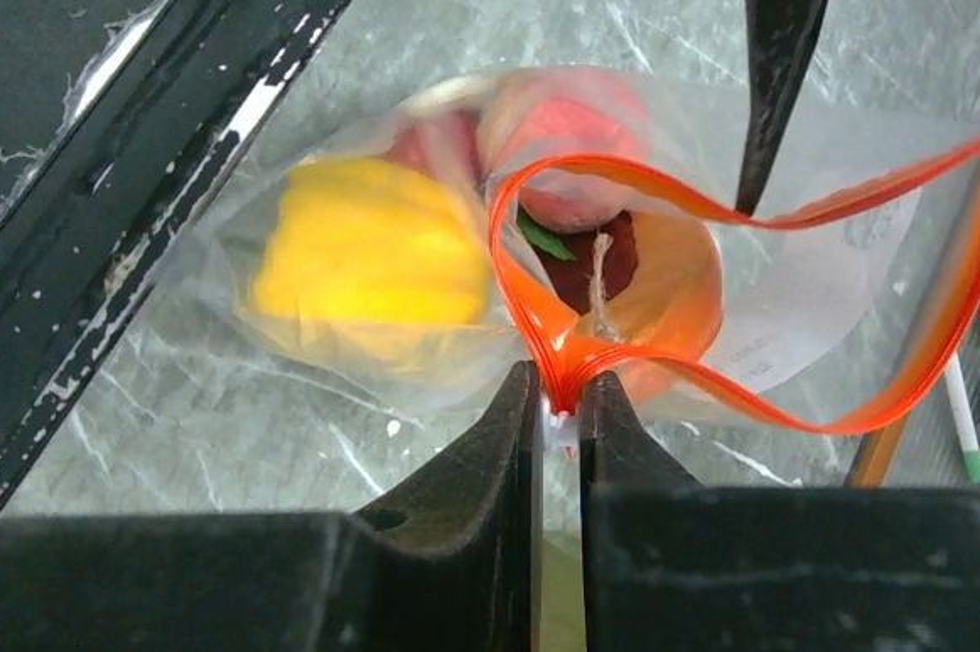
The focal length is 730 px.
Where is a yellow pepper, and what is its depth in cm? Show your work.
Pixel: (375, 272)
Edge pixels: (347, 362), (412, 170)
Span in the image = √((412 − 347)² + (362 − 170)²) = 203 px
Physical span ≈ 7.7 cm
Distance = focal length × physical span / span in the image = 730 × 7.7 / 203 = 27.7 cm
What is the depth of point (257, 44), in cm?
35.6
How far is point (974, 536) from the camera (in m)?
0.033
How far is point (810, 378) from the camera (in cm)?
53.2
